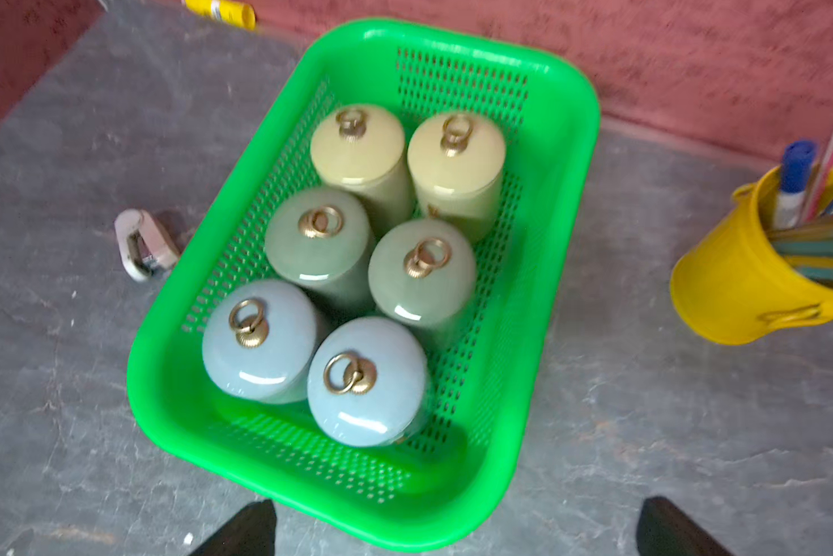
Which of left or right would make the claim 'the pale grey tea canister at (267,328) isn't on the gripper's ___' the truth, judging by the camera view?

Right.

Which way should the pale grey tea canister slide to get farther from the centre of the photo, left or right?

Left.

